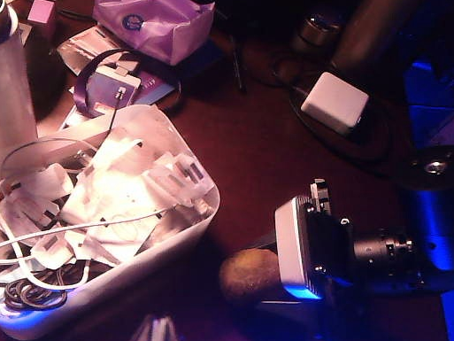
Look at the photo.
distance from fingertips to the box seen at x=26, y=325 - 27.0 centimeters.
